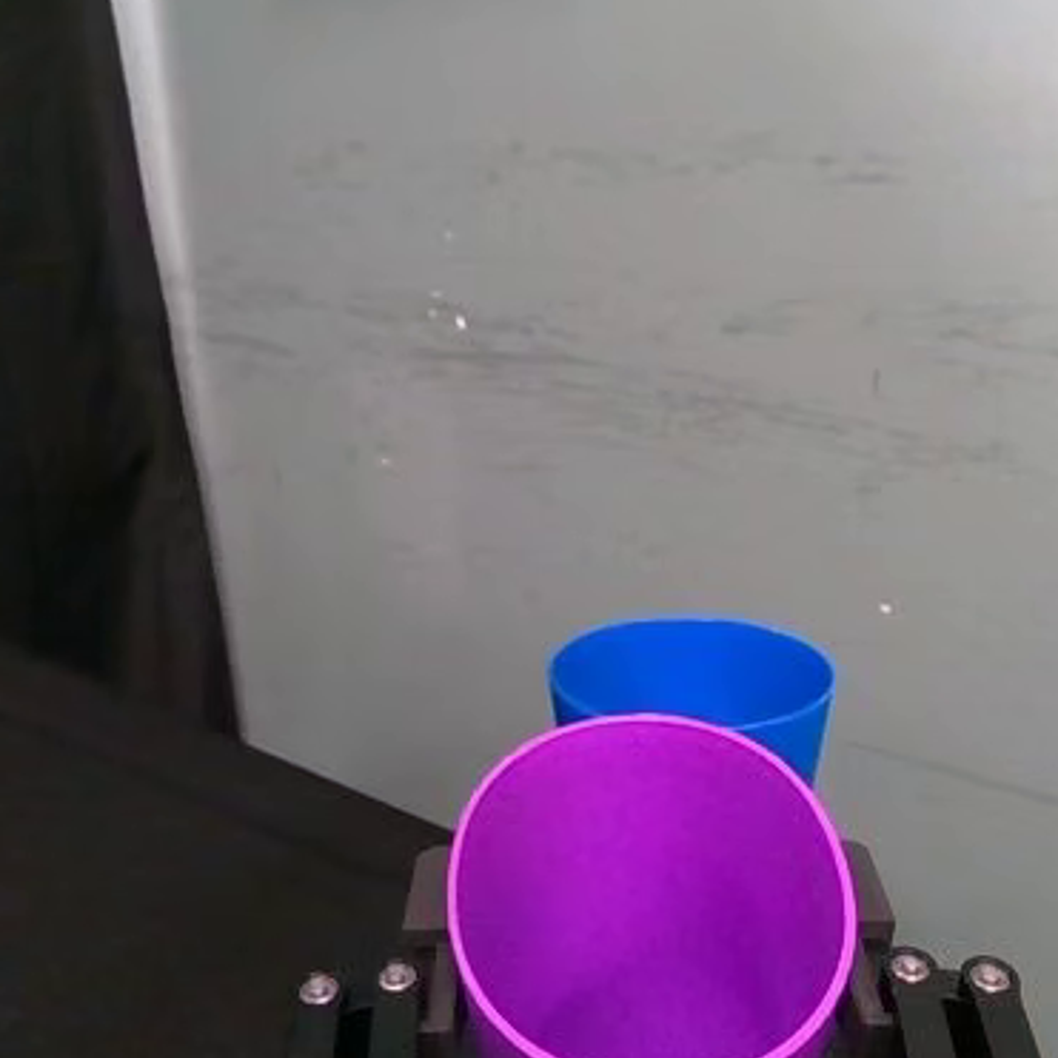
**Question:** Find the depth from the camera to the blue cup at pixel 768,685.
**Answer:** 27.1 cm.

